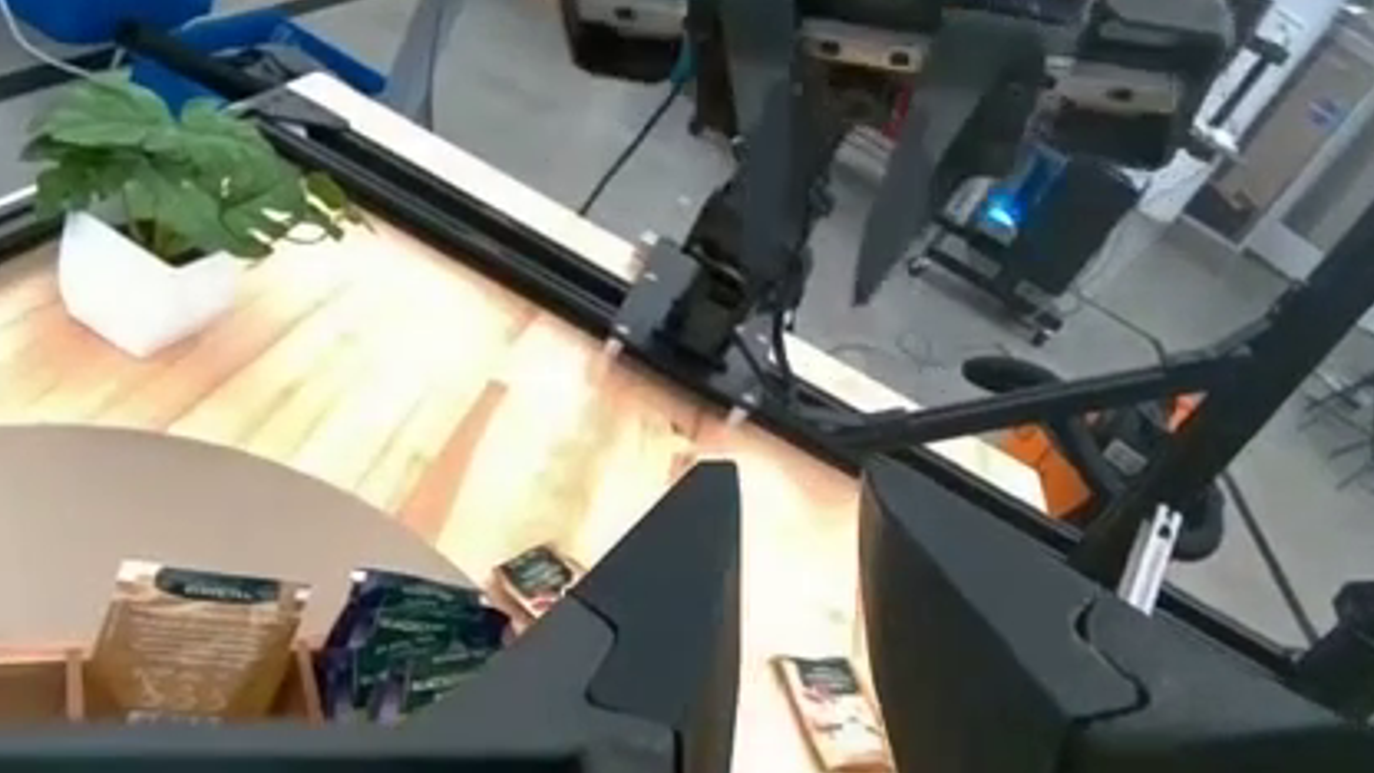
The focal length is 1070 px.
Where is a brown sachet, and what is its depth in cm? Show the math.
Position in the image: (193, 645)
Edge pixels: (101, 636), (287, 662)
Size in the image = √((287 − 101)² + (662 − 636)²) = 188 px
Physical size ≈ 6.6 cm
Depth = focal length × physical size / size in the image = 1070 × 6.6 / 188 = 37.6 cm
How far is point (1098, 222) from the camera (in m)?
3.888
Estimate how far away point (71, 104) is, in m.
0.495
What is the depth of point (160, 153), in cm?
50.2
